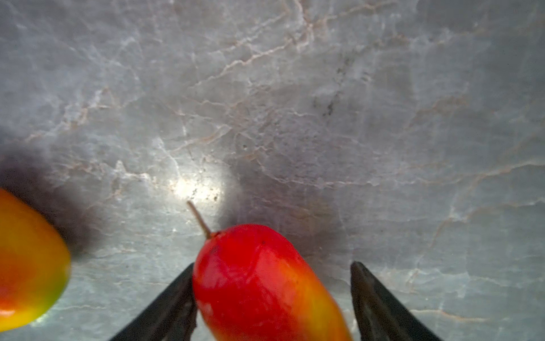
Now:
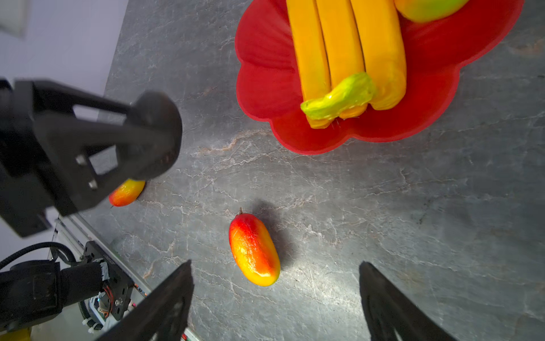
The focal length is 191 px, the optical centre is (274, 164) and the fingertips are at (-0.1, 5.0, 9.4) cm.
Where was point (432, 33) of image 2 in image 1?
out of view
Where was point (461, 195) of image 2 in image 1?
[404, 38]
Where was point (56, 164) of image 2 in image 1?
out of view
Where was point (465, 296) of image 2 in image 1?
[385, 217]
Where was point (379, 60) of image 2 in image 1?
out of view
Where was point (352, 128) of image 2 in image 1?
out of view
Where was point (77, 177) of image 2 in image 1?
out of view
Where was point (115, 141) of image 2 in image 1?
out of view
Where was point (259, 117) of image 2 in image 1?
out of view
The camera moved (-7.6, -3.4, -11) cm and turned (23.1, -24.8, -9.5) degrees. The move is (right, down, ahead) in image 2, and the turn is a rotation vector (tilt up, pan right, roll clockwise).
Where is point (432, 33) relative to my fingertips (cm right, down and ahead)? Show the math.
In image 1: out of view, so can't triangulate
Depth by eye ≈ 17.4 cm
Right of the camera ≈ 14.4 cm
Down from the camera ≈ -11.2 cm
Offset = (right, down, depth) - fingertips = (14.4, -11.2, 17.4) - (-0.1, 5.0, 9.4) = (14.5, -16.2, 8.0) cm
Would closing now pinch that exact spot? no
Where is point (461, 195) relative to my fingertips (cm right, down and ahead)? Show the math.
In image 1: (404, 38)
Lens distortion: small
Corrected for the turn = (404, 38) rotated by (-23.1, 24.8, 9.5) degrees = (562, 129)
Parallax in x = 562 - 461 = 101 px
Pixels from centre = 562 - 274 = 288 px
Depth = (focal length × move right - pixels from centre × move ahead) / parallax = (191 × (-7.6) - 288 × (-11)) / 101 = (-1451.6 - (-3168)) / 101 = 1716.4 / 101 = 17.0 cm
Right of the camera ≈ 16.7 cm
Down from the camera ≈ 2.5 cm
Offset = (right, down, depth) - fingertips = (16.7, 2.5, 17.0) - (-0.1, 5.0, 9.4) = (16.8, -2.5, 7.6) cm
Would closing now pinch that exact spot? no
